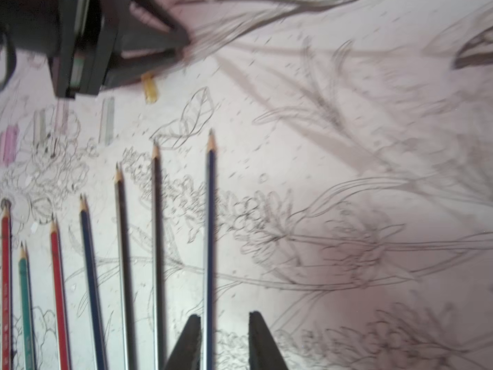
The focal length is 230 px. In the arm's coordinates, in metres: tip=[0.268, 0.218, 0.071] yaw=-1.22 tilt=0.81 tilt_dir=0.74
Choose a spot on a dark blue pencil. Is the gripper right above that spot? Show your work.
Dark blue pencil: at (209, 255)
Spot straight below the gripper: (260, 305)
Error right in the image: about -0.036 m
Error up in the image: about 0.030 m
Image right, in the arm's axes = (cos(yaw), sin(yaw)) = (cos(-1.22), sin(-1.22)) = (0.344, -0.939)
Image up, in the arm's axes = (-sin(yaw), cos(yaw)) = (0.939, 0.344)
Move = error right * image right + error up * image up = -0.036 * (0.344, -0.939) + 0.030 * (0.939, 0.344) = (0.016, 0.044) m
Goal = tip + move = (0.268, 0.218) + (0.016, 0.044) = (0.284, 0.262) m
Length of the move = sqrt(0.016^2 + 0.044^2) = 0.047 m
Lined up (within 0.02 m)? 0.047 >= 0.02, so no
